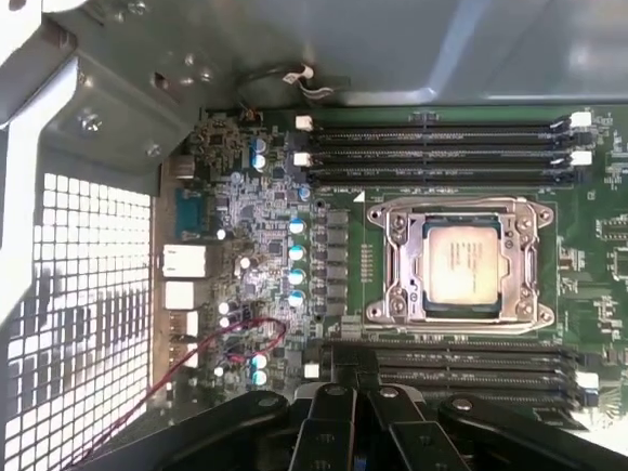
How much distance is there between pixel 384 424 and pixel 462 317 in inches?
6.01

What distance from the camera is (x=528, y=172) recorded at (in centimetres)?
23.6

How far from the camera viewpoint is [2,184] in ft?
0.417

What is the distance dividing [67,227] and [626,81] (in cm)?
26.3

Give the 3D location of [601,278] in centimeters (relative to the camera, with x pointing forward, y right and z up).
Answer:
(23.2, 15.8, -2.4)

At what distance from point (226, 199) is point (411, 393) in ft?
0.552

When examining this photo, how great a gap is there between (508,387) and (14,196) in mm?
241

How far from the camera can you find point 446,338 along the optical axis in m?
0.239

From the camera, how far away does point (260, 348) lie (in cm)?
25.1

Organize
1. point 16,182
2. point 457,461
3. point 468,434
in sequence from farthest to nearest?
point 16,182, point 468,434, point 457,461

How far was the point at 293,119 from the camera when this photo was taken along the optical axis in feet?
0.825

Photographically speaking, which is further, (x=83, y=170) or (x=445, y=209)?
(x=445, y=209)

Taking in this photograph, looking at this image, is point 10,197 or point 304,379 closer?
point 10,197

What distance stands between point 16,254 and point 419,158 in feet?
0.637

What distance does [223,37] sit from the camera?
17.2 centimetres

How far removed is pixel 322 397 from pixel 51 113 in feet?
0.366

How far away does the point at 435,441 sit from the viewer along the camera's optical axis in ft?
0.293

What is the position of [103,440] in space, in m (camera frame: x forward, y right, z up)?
(0.183, -0.090, -0.088)

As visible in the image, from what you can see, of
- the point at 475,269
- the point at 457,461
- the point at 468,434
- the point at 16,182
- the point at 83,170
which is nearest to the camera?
the point at 457,461

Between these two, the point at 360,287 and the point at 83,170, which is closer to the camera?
the point at 83,170

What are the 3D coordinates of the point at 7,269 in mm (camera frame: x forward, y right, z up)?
(123, -89, -10)

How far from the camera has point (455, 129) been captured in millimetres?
240

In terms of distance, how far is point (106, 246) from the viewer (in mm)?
184
